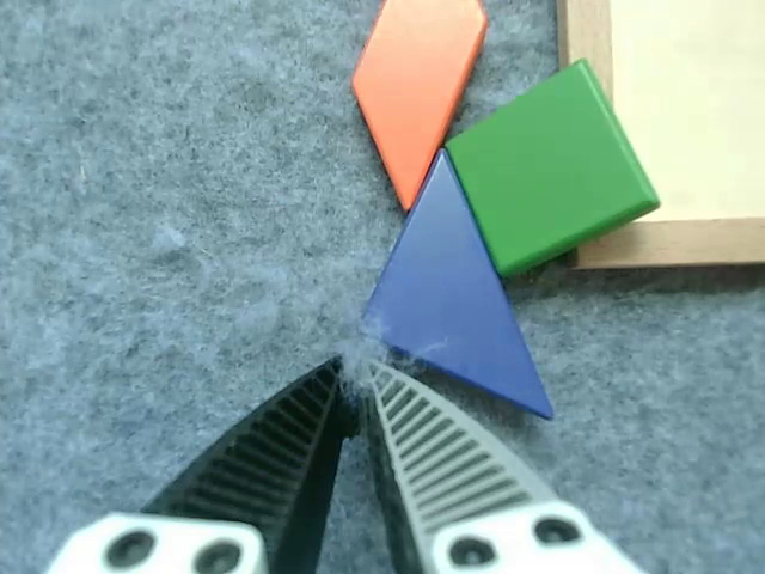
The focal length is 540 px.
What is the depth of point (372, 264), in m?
0.133
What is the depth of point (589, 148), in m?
0.112
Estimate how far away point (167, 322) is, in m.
0.136
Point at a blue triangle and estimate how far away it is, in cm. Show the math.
Pixel: (454, 311)
Edges: (376, 334), (499, 282)
Size in pixels = √((499 - 376)² + (334 - 282)²) = 134 px
Actual size ≈ 3.0 cm
Distance = focal length · actual size / size in pixels = 540 · 3.0 / 134 = 12.1 cm
